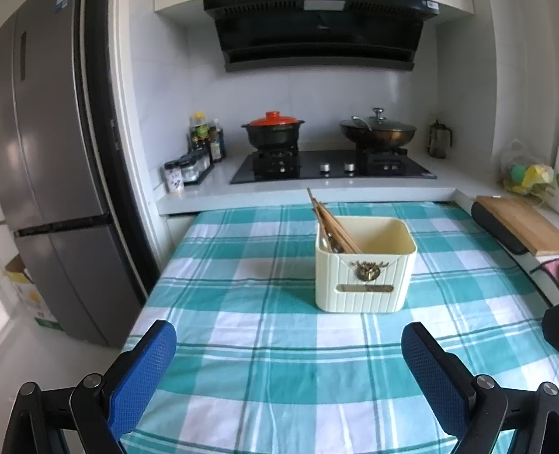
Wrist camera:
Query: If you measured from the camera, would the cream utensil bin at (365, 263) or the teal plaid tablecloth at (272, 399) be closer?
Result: The teal plaid tablecloth sits closer.
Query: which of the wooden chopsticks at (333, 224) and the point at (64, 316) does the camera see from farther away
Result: The point at (64, 316) is the farther one.
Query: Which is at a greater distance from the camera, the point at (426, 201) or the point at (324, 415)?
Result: My answer is the point at (426, 201).
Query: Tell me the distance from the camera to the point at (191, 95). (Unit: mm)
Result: That's 1171 mm.
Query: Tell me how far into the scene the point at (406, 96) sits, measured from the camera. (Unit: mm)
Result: Maybe 1151 mm.
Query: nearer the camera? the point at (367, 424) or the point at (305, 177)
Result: That's the point at (367, 424).
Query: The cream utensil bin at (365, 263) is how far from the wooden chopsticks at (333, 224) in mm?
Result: approx 114 mm
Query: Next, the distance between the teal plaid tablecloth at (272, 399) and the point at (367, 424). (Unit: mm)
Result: approx 133 mm
